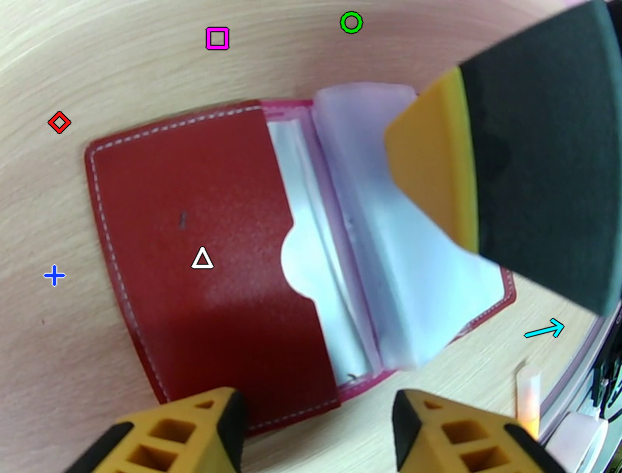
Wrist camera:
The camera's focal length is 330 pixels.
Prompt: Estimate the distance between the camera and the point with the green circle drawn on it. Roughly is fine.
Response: Around 12 cm.

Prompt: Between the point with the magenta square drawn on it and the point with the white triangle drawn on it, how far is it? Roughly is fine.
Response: Around 8 cm.

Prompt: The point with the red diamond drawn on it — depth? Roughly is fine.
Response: Around 8 cm.

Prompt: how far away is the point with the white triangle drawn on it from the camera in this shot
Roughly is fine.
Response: Around 9 cm.

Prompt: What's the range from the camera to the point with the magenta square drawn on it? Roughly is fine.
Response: Around 10 cm.

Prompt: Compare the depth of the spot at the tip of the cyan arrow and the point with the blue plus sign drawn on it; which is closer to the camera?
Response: The point with the blue plus sign drawn on it.

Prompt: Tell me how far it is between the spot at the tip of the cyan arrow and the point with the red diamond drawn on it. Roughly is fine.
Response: Around 29 cm.

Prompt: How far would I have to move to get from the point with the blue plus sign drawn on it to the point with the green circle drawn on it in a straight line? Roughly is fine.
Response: Around 15 cm.

